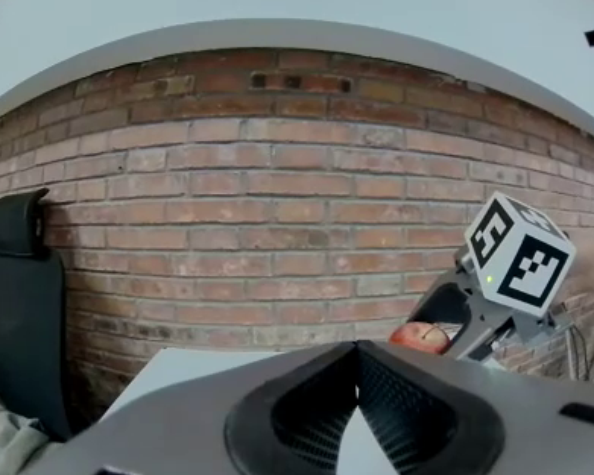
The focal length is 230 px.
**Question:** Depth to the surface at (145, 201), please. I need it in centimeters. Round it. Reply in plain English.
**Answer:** It's 53 centimeters away.

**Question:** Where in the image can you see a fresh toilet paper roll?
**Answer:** I don't see any fresh toilet paper roll in this image.

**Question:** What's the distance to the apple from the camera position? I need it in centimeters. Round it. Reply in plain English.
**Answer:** It's about 21 centimeters away.

